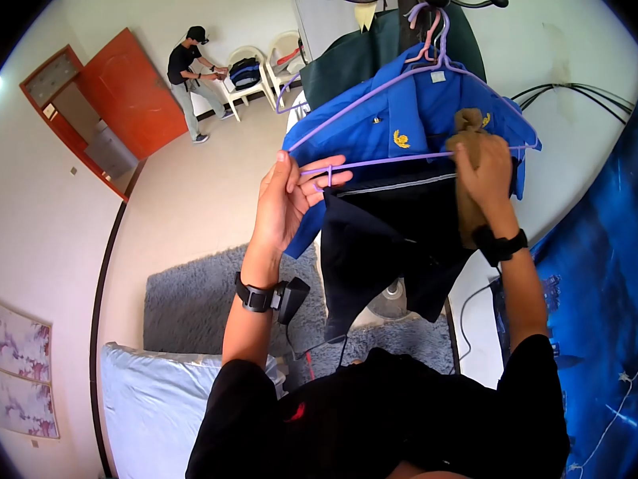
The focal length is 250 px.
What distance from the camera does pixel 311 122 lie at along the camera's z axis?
322 millimetres

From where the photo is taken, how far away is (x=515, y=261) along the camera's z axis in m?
0.27

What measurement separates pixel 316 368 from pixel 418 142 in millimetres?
1301

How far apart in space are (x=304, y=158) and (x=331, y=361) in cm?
123.5

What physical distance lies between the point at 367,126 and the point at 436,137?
0.14 metres

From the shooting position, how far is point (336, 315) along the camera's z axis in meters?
0.69

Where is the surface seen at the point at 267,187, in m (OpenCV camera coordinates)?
(-0.059, -0.059, 0.273)

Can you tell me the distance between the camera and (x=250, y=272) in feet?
1.01

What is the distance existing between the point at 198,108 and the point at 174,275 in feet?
6.86

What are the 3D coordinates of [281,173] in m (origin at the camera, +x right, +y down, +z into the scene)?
(-0.042, -0.075, 0.269)

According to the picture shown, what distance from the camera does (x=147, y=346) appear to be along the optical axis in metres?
1.60

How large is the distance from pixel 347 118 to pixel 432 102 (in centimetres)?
13.9

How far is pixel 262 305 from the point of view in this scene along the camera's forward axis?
316mm

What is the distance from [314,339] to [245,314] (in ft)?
3.72

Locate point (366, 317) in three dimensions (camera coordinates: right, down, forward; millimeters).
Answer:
(278, 450, 1356)

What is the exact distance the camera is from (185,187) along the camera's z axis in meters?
2.35

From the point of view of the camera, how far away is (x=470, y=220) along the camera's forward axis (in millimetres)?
359

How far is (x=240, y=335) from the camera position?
1.042 feet

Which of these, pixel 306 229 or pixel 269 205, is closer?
pixel 269 205
